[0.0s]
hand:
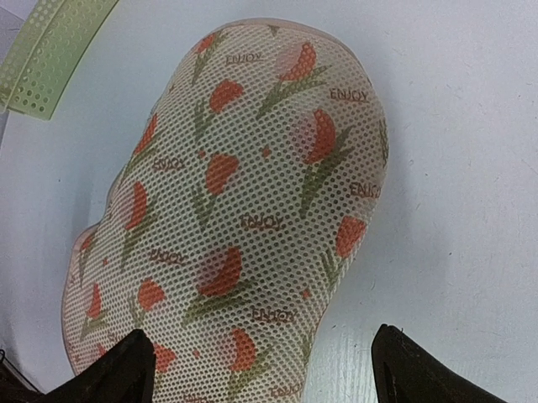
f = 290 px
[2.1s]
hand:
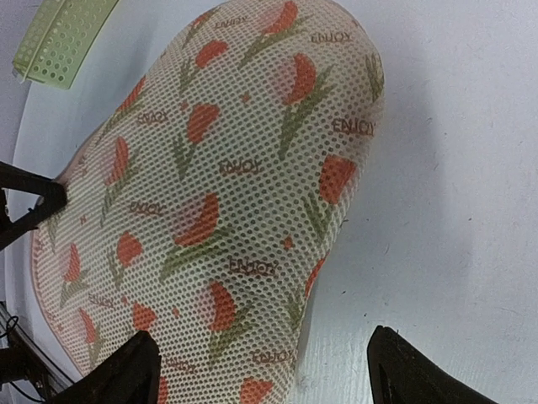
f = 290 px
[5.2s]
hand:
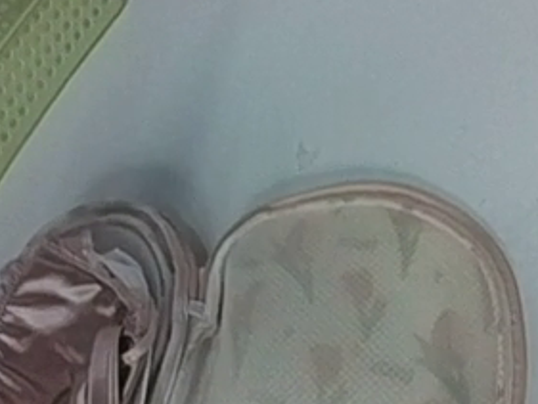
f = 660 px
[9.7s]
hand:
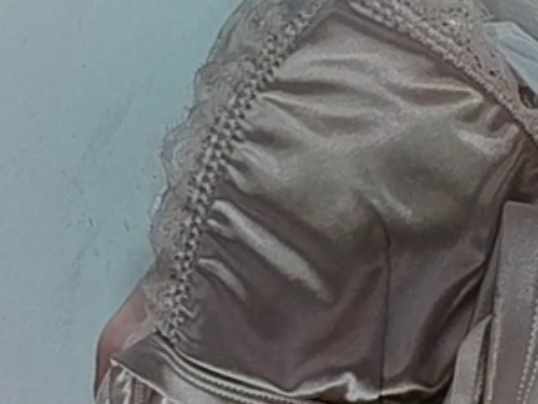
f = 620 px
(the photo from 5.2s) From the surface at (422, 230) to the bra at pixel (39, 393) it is 23 cm.
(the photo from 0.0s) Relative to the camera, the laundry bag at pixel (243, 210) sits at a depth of 15 cm.
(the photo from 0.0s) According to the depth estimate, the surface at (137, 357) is 8 cm from the camera.
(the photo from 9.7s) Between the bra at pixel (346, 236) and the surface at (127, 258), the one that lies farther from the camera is the surface at (127, 258).
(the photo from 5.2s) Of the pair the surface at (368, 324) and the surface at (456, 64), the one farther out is the surface at (456, 64).
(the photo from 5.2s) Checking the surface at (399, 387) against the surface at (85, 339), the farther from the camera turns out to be the surface at (85, 339).
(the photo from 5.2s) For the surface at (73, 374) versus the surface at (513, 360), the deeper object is the surface at (73, 374).
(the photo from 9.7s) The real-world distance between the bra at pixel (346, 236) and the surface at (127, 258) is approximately 14 cm.
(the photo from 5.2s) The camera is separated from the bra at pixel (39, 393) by 35 cm.
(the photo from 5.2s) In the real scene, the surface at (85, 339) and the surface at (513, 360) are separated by 23 cm, point to point.
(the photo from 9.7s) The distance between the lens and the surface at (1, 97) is 39 cm.
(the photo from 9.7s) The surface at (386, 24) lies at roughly 18 cm from the camera.
